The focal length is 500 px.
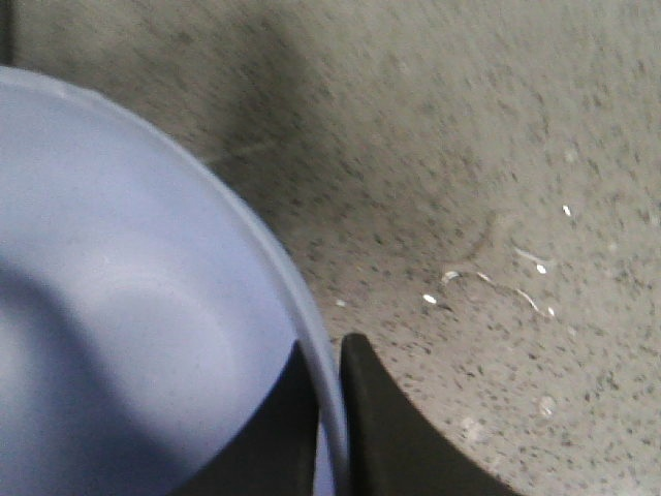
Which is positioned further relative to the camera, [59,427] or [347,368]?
[59,427]

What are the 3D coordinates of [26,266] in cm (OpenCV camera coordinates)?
(-8.4, 0.8, 13.9)

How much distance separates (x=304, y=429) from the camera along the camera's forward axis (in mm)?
77

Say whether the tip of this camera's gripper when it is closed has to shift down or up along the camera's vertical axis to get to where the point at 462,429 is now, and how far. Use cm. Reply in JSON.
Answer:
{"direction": "down", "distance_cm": 4.1}

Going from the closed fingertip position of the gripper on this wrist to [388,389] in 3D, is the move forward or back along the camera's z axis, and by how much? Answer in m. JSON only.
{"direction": "back", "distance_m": 0.028}

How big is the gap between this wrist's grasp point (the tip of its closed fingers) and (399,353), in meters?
0.09

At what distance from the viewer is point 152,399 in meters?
0.14

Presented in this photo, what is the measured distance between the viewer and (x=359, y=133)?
21.5cm

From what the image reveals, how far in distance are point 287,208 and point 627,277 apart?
13.4cm

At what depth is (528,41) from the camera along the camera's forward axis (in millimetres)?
207

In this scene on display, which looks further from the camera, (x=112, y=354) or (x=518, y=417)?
(x=518, y=417)

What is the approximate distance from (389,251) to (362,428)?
13.3 centimetres

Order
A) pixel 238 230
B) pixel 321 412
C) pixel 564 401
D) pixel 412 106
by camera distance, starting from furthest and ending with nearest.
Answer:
pixel 412 106 > pixel 564 401 > pixel 238 230 > pixel 321 412

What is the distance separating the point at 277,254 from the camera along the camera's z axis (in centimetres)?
12.5

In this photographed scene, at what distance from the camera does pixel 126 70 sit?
0.798 feet

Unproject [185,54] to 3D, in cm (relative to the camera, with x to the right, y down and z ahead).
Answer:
(-7.0, -8.6, 23.8)

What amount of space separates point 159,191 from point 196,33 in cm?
14.5

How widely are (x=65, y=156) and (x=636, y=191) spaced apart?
0.19 metres

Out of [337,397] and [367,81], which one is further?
[367,81]

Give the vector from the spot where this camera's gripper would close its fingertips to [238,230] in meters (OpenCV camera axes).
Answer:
(-0.024, -0.033, 0.005)

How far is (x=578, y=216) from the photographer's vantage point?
194 mm

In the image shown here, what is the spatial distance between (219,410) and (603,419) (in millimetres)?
139

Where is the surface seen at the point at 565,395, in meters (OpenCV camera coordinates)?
(0.085, 0.058, 0.189)

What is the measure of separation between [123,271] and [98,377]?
1.22 inches

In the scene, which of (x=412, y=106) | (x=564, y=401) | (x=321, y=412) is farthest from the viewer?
(x=412, y=106)

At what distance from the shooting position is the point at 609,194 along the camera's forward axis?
19.3 cm

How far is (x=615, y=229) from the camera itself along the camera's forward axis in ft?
0.63
